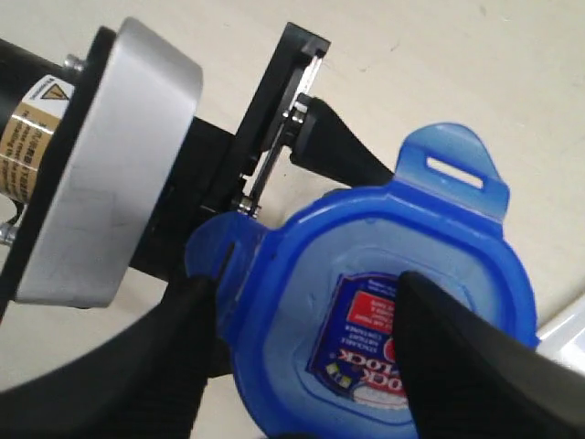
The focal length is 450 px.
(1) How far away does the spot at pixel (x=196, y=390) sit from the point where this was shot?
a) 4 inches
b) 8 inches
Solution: a
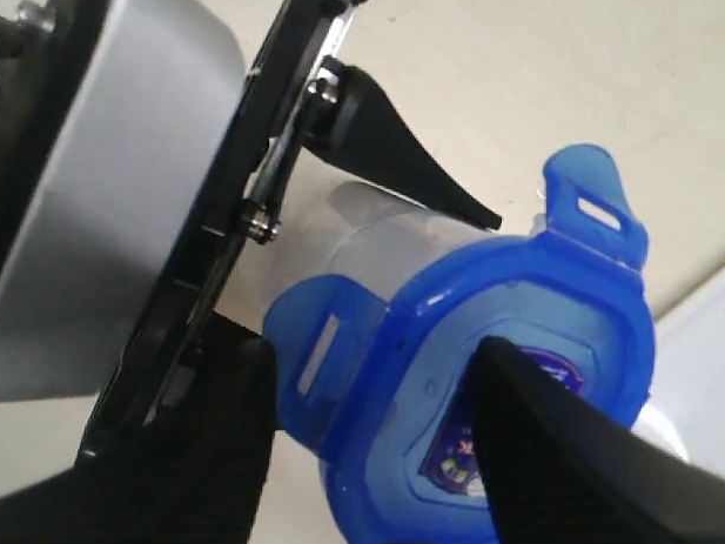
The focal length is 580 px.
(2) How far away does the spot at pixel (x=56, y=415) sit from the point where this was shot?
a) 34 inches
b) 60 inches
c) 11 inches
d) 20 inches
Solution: c
